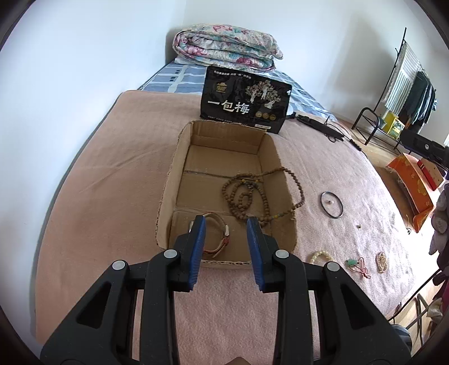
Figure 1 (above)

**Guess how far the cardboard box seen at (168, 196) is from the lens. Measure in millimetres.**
About 233 millimetres from the camera.

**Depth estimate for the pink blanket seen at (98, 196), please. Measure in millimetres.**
The depth is 247 millimetres.

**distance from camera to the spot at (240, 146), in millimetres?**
Depth: 375 millimetres.

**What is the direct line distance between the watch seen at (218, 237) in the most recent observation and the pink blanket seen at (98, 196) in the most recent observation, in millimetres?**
They're about 219 millimetres apart.

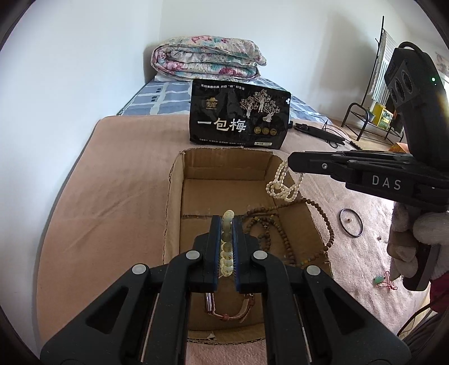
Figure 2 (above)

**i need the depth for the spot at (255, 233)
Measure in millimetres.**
Approximately 244 millimetres.

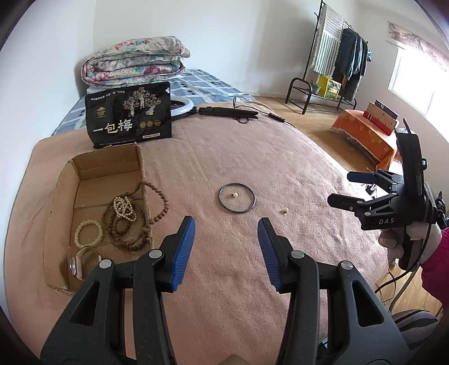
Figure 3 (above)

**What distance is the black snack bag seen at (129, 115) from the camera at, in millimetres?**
376 millimetres or so.

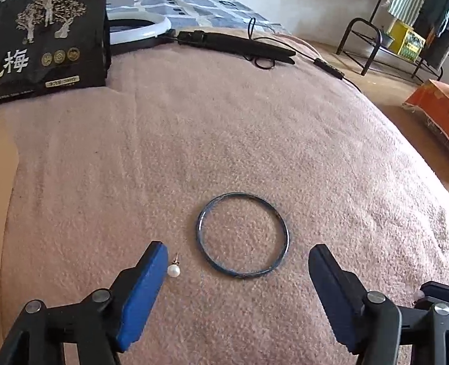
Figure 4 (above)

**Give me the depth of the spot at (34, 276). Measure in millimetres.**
It's about 128 millimetres away.

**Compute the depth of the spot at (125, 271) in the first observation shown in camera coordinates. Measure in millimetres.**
61 millimetres from the camera.

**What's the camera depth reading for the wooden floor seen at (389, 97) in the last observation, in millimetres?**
Its depth is about 1373 millimetres.

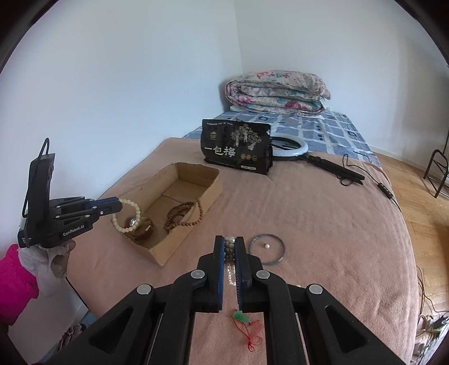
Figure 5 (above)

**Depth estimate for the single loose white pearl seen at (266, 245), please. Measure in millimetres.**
It's roughly 321 millimetres from the lens.

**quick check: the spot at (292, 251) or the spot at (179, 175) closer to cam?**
The spot at (292, 251) is closest.

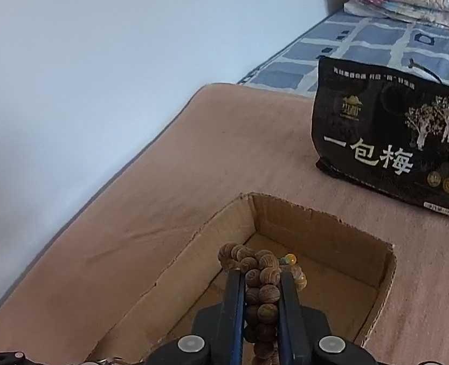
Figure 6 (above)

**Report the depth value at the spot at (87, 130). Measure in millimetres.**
Depth: 481 millimetres.

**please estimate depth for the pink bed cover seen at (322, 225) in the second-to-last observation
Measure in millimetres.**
342 millimetres, roughly.

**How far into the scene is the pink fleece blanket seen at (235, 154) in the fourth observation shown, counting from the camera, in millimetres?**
The pink fleece blanket seen at (235, 154) in the fourth observation shown sits about 237 millimetres away.

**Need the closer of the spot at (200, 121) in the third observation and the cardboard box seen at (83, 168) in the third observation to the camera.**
The cardboard box seen at (83, 168) in the third observation is closest.

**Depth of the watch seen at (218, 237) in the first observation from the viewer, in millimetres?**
Roughly 243 millimetres from the viewpoint.

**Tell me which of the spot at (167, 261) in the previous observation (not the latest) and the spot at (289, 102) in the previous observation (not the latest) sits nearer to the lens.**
Should be the spot at (167, 261) in the previous observation (not the latest).

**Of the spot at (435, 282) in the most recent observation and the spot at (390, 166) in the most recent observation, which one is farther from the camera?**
The more distant is the spot at (390, 166) in the most recent observation.

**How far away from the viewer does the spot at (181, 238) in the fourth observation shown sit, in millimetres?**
The camera is 174 millimetres from the spot at (181, 238) in the fourth observation shown.

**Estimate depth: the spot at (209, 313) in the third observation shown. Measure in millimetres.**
The camera is 176 millimetres from the spot at (209, 313) in the third observation shown.

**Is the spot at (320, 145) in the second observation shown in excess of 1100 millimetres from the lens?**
Nope

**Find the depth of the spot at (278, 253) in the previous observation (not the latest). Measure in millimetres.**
Estimated at 309 millimetres.

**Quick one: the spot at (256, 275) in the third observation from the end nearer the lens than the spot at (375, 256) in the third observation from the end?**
Yep

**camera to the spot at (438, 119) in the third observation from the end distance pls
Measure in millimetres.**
The spot at (438, 119) in the third observation from the end sits about 1094 millimetres away.

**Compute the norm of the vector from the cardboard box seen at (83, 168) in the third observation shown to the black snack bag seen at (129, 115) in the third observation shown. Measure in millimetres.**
I'd say 179 millimetres.

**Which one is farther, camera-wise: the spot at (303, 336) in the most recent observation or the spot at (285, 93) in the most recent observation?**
Looks like the spot at (285, 93) in the most recent observation.

